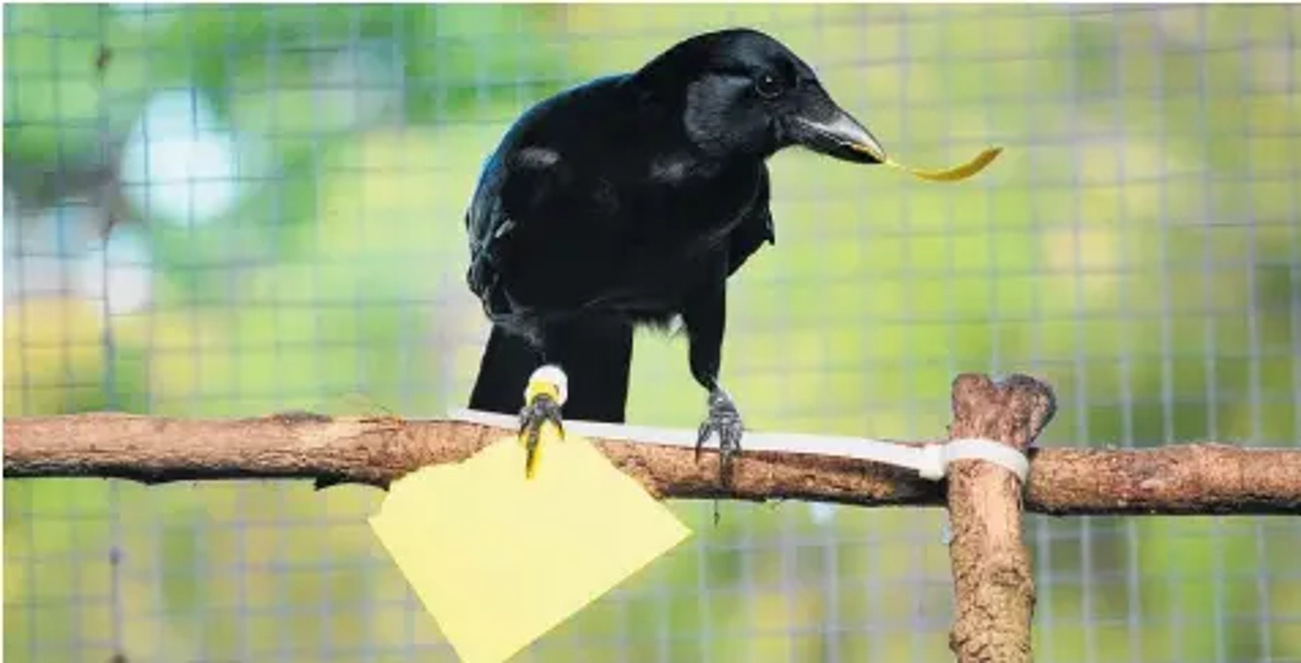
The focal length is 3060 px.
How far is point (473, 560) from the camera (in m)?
1.030
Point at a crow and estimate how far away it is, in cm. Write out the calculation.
Position in the image: (636, 225)
Edges: (489, 410), (778, 45)
Size in the image = √((778 − 489)² + (410 − 45)²) = 466 px
True size ≈ 21.0 cm
Depth = focal length × true size / size in the image = 3060 × 21.0 / 466 = 137.9 cm
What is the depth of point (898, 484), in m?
1.084
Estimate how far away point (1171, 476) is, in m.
1.114
